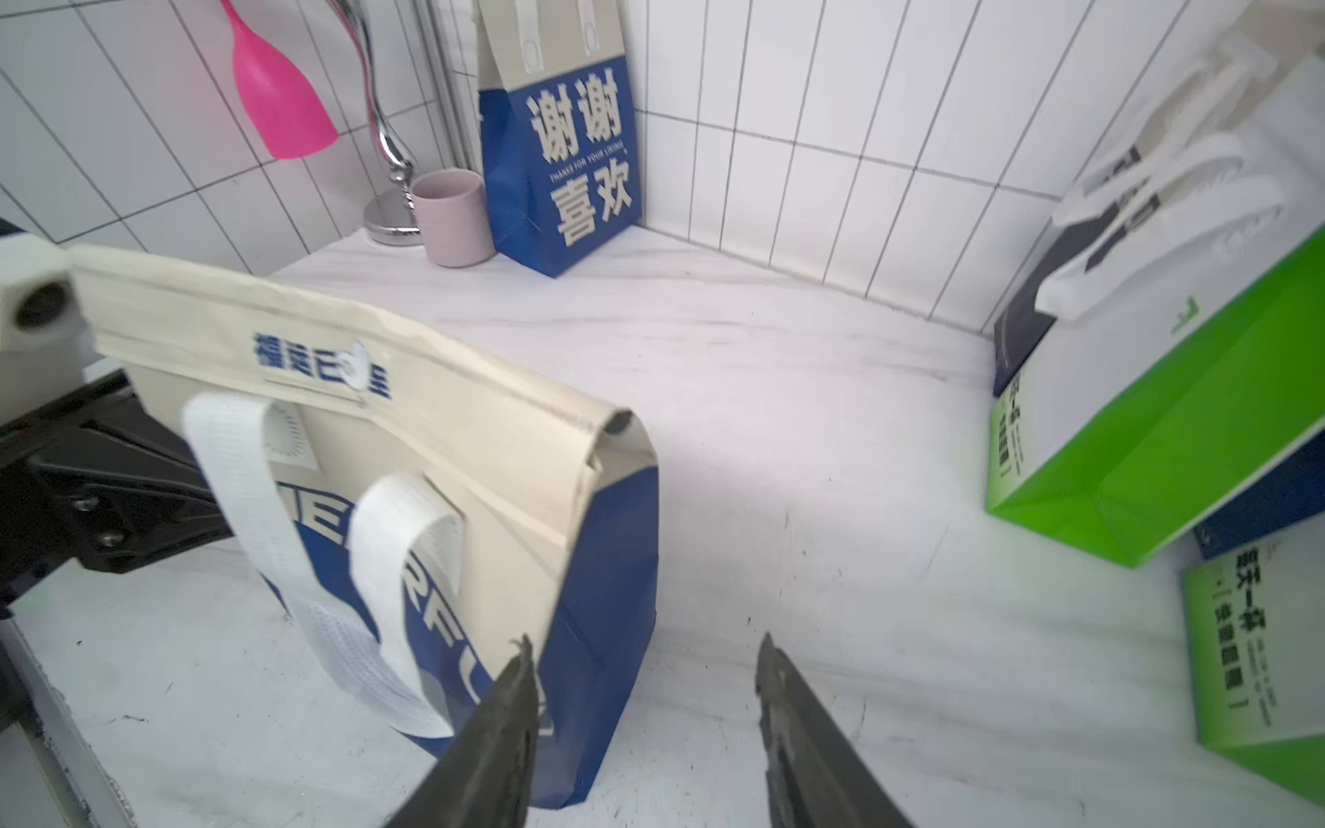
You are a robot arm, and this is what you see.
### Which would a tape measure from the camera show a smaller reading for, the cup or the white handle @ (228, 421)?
The white handle

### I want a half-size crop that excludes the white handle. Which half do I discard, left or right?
Left

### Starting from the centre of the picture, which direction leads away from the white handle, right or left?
Right

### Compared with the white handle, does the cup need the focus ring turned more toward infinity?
Yes

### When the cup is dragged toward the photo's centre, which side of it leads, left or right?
Right

